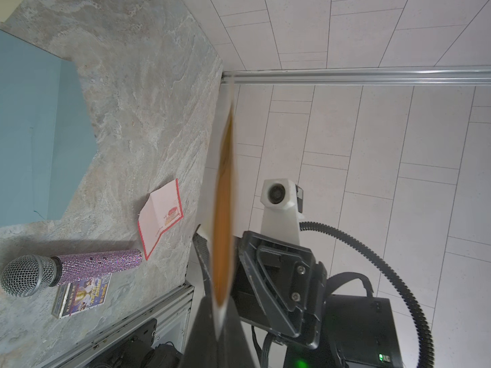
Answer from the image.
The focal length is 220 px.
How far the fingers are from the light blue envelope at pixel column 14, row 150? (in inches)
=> 13.0 in
